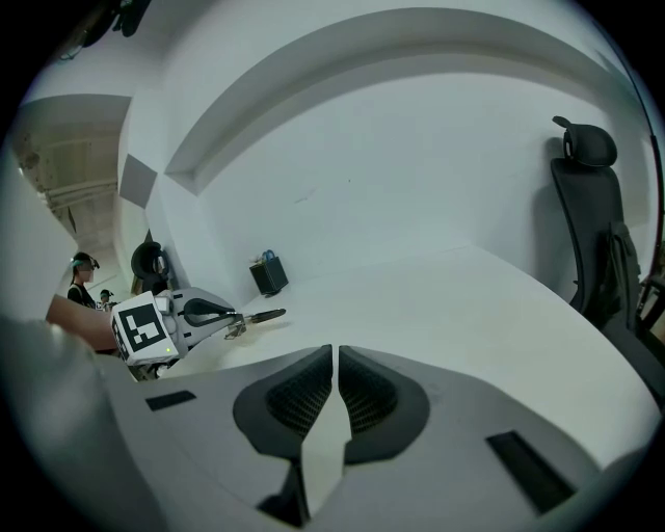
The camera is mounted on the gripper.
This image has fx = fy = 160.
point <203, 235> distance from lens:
71.3 cm
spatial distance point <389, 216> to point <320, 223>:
23.6 cm
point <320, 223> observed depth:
54.7 cm
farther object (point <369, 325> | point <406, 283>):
point <406, 283>
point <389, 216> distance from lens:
47.7 cm
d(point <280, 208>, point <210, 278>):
57.2 cm
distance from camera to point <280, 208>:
57.2 cm
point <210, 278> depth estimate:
72.8 cm
